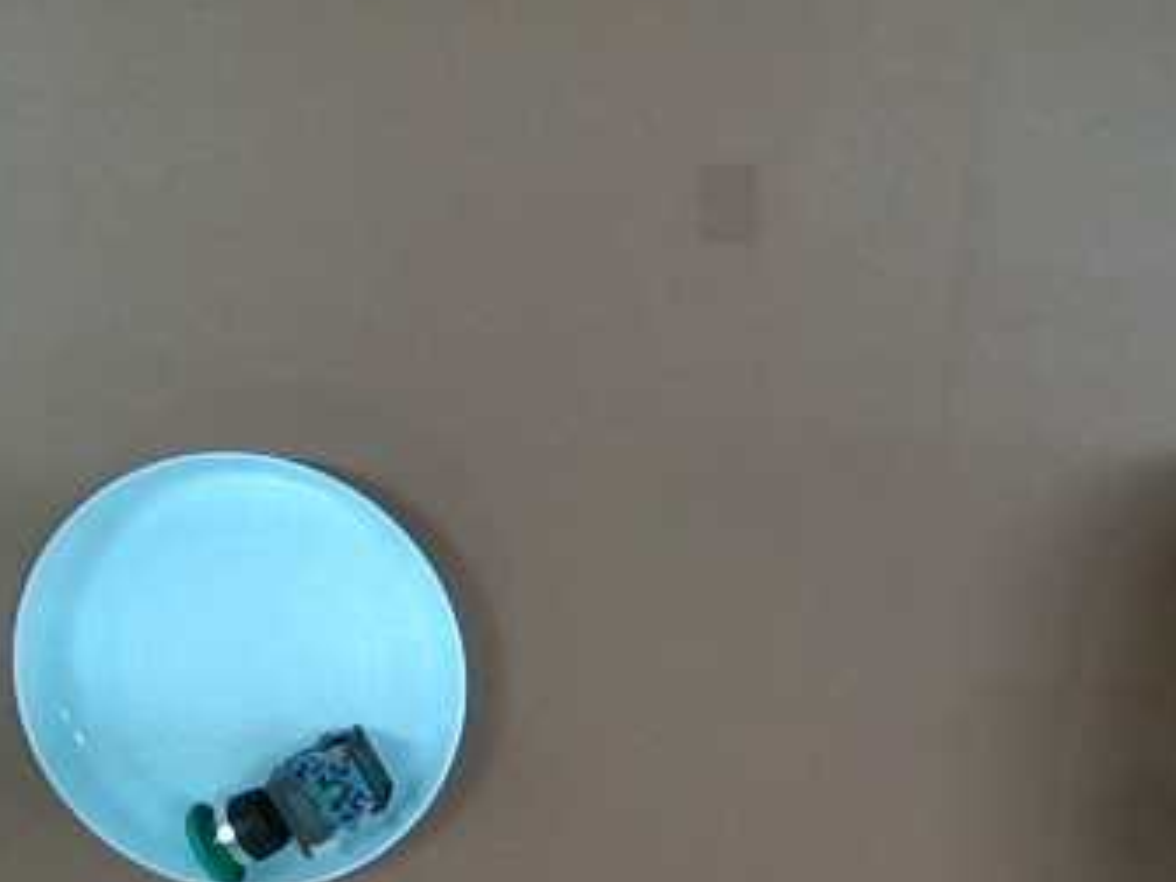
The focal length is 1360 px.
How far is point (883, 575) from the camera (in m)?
0.56
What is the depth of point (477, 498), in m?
0.55
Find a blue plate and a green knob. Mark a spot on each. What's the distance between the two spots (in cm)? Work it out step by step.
Blue plate: pixel (180, 617), depth ≈ 56.4 cm
Green knob: pixel (320, 796), depth ≈ 54.9 cm
Difference across the image ≈ 9.5 cm
Depth difference = 56.4 - 54.9 = 1.5 cm
Straight-line distance = √(difference across the image² + depth difference²) = √(9.5² + 1.5²) = 9.6 cm
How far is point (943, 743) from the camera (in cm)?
57.4
